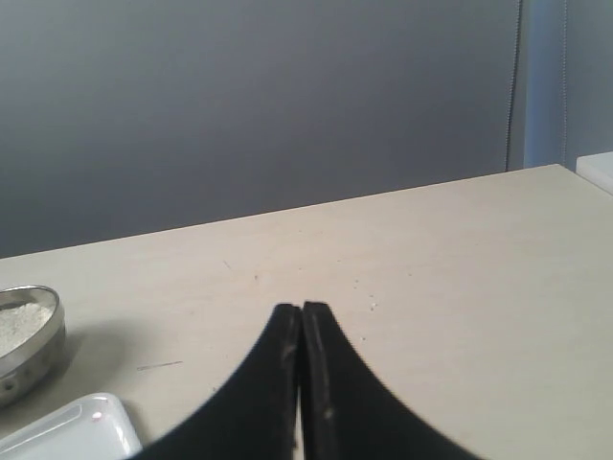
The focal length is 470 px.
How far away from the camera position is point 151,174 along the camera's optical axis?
0.962 metres

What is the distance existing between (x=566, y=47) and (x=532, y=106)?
12.2cm

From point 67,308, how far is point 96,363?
13.0 cm

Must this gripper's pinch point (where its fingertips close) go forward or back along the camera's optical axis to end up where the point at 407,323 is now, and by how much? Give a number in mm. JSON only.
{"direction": "forward", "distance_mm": 318}

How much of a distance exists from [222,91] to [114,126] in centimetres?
21.9

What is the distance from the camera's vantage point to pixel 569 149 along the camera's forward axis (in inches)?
38.77

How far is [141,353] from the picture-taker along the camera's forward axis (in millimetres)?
460

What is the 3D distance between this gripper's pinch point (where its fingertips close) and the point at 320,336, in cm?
2.5

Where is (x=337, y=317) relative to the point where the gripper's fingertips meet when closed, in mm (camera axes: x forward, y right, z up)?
(340, 32, -72)

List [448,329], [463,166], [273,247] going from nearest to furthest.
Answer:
[448,329] → [273,247] → [463,166]

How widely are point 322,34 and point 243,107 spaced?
202 millimetres

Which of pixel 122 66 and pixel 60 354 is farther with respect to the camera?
pixel 122 66

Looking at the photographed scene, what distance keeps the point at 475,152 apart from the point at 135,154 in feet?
2.295

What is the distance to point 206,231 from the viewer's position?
2.248 feet

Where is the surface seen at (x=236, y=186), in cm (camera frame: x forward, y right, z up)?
(99.0, -14.5, 5.1)

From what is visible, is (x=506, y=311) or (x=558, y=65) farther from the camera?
(x=558, y=65)

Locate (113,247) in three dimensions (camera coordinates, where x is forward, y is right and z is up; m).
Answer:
(0.685, -0.277, -0.054)

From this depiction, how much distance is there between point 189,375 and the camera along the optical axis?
1.383 feet

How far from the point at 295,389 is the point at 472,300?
407 mm

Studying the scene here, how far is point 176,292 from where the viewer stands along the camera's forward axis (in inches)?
21.61

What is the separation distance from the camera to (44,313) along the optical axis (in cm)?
46.9

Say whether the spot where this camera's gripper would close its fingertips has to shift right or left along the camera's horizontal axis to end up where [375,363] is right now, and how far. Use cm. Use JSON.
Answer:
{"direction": "right", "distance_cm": 6.0}

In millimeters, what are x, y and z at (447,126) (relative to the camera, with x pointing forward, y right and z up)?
(974, 292, 174)

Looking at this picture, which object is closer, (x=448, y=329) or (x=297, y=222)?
(x=448, y=329)

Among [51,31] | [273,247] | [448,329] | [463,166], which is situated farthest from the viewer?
[463,166]

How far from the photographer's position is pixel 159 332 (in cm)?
48.6

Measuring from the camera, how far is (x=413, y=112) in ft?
3.142
